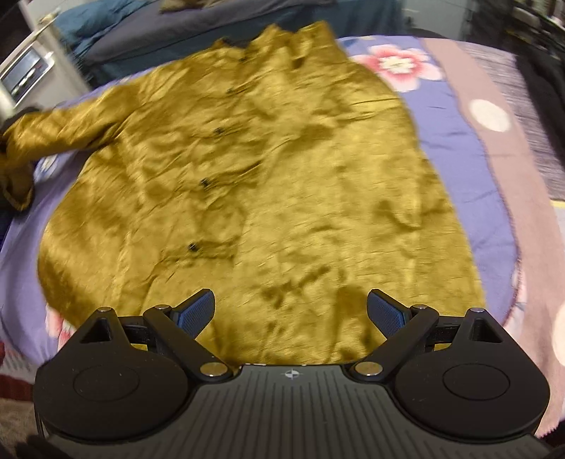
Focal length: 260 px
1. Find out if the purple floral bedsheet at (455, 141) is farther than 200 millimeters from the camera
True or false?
true
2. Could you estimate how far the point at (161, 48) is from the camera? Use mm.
Depth: 818 millimeters.
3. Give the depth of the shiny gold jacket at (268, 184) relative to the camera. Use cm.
I'd estimate 24.7 centimeters.
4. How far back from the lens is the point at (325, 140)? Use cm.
Around 25.8 centimeters.
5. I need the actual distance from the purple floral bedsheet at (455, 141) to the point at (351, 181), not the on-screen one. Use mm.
My estimate is 176 millimeters.
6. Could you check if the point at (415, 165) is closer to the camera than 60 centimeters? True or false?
true
